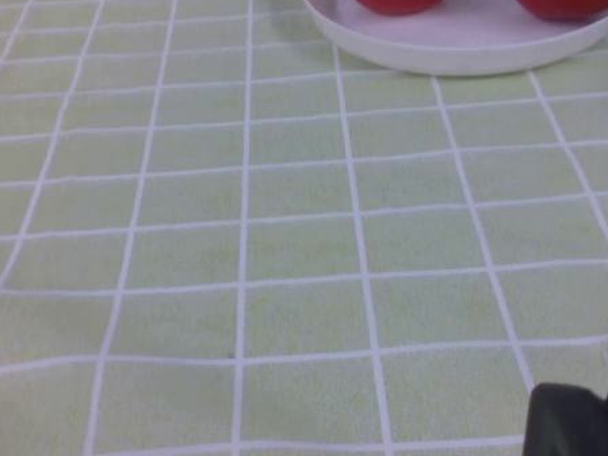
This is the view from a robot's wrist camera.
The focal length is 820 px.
Q: Does the white plate at (x=459, y=50) lie beyond 0.8 m of the camera?
a: Yes b: No
A: b
Q: Of the spot at (x=150, y=102) and the spot at (x=329, y=443), is the latter farther from the camera?
a: No b: Yes
A: a
Q: I'm trying to figure out how much farther back the spot at (x=588, y=253) is than the spot at (x=113, y=444). Any idea?
a: 0.098 m b: 0.055 m
A: b
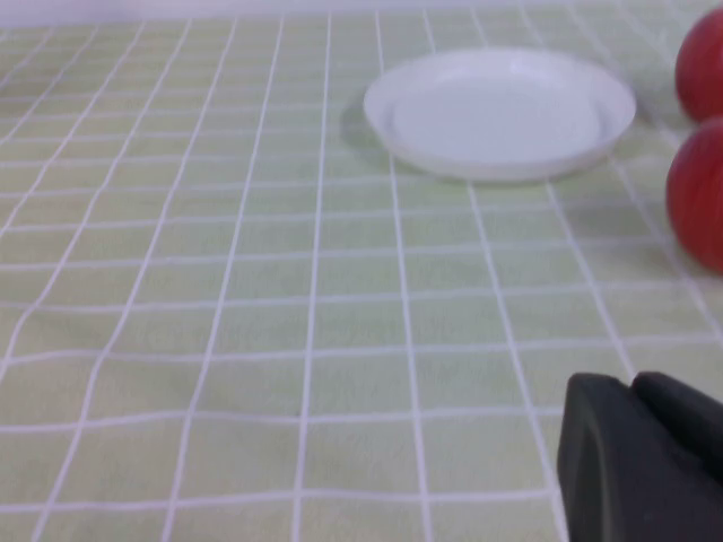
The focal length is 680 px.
Q: Does the apples at (x=698, y=191) lie beyond 0.19 m of the camera?
a: Yes b: No
A: a
Q: Of the white plate at (x=497, y=112) and the spot at (x=420, y=385), is the latter farther from the camera?
a: No b: Yes
A: a
Q: I'm trying to figure out how much farther back the spot at (x=154, y=26) is than the spot at (x=519, y=33). Any idea?
a: 0.227 m b: 0.071 m c: 0.406 m d: 0.127 m
A: d
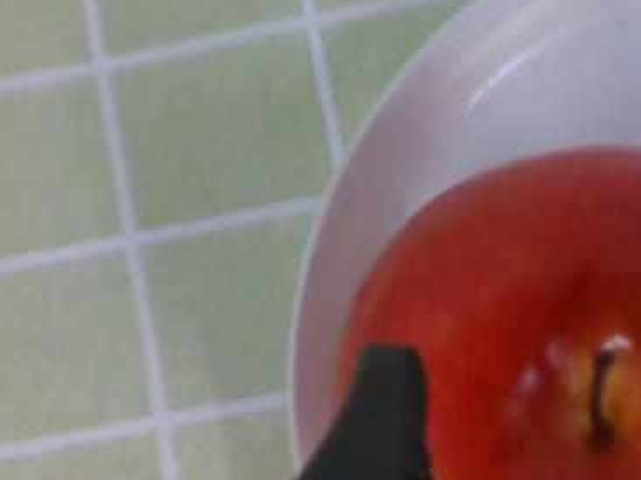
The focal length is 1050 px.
Q: Does the spot at (x=42, y=102) lie beyond 0.7 m of the camera?
a: No b: Yes
A: a
Q: Of the spot at (x=404, y=458) and the spot at (x=123, y=274), is the latter farther from the camera?
a: No b: Yes
A: b
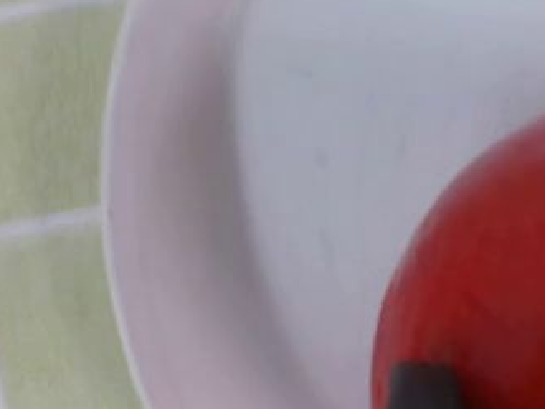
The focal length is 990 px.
Q: Does the spot at (x=407, y=160) lie beyond 0.095 m of the camera?
a: No b: Yes
A: b
